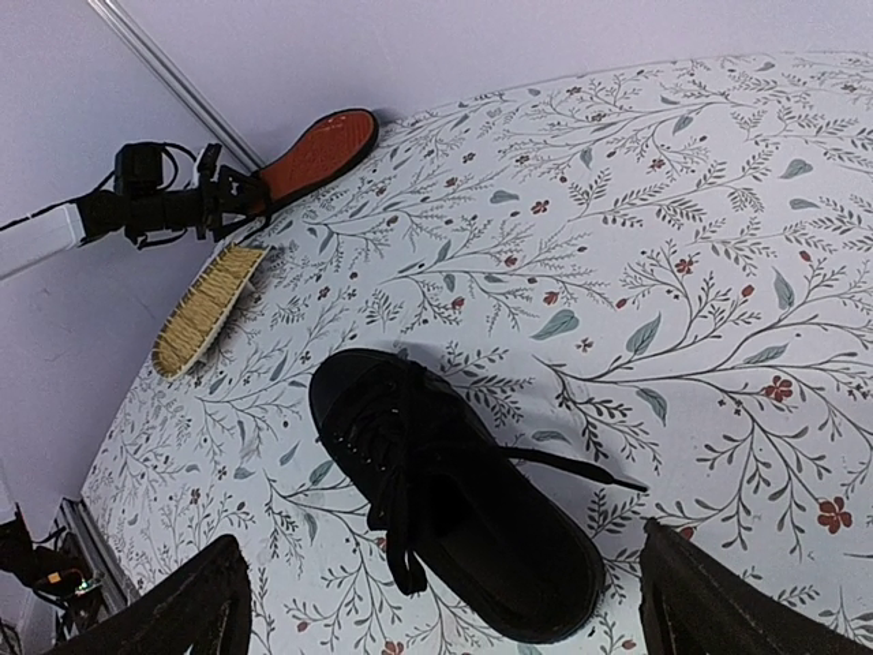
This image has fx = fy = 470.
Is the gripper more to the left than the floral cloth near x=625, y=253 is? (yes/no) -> yes
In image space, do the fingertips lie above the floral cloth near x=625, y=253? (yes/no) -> no
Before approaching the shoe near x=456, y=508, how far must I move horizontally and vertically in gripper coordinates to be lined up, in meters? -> 0.008 meters to the right, then 0.090 meters down
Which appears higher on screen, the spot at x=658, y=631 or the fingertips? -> the fingertips
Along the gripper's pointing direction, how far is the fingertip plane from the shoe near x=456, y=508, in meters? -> 0.099 meters
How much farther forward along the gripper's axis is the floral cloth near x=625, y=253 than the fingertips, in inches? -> 9.4 inches
